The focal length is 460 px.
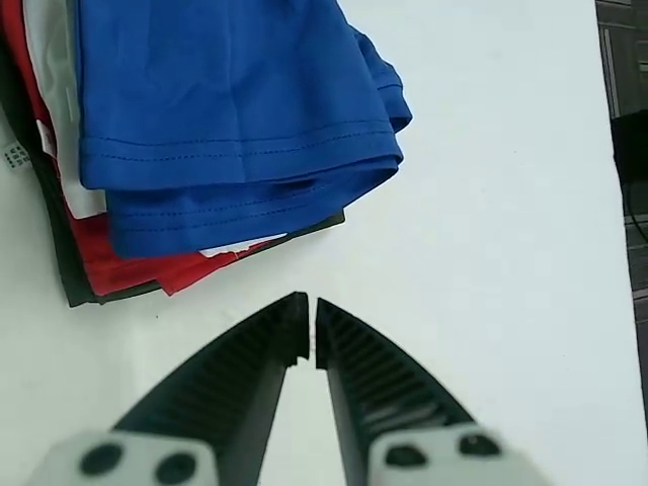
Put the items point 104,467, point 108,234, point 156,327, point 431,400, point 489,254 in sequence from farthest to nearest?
1. point 489,254
2. point 156,327
3. point 108,234
4. point 431,400
5. point 104,467

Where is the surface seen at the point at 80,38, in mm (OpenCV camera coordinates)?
(-90, -73, 164)

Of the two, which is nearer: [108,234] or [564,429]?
[108,234]

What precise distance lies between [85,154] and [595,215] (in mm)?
347

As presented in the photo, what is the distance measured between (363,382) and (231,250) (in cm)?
13.5

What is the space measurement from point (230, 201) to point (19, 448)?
16.0 centimetres

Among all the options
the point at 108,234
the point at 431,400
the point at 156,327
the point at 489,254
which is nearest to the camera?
the point at 431,400

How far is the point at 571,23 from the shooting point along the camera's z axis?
35.4 centimetres

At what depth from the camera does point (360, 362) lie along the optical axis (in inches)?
4.16

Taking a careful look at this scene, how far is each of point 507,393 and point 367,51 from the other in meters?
0.242

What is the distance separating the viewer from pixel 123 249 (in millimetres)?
186

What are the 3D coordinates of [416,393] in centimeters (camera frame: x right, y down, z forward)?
(1.7, 3.1, 9.4)

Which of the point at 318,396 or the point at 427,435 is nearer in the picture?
the point at 427,435

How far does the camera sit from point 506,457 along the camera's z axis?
2.93 inches

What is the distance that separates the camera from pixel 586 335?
0.344 meters

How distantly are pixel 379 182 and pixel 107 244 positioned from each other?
0.423ft

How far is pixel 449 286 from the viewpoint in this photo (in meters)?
0.306

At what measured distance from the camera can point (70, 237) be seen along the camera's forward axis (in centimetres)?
22.2

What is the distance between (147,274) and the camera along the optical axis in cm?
21.2

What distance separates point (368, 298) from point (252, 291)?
0.073 meters

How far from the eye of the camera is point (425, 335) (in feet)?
0.980

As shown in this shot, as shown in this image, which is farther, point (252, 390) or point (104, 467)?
point (252, 390)

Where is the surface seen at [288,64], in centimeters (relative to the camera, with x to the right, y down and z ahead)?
(-2.1, -8.3, 21.1)
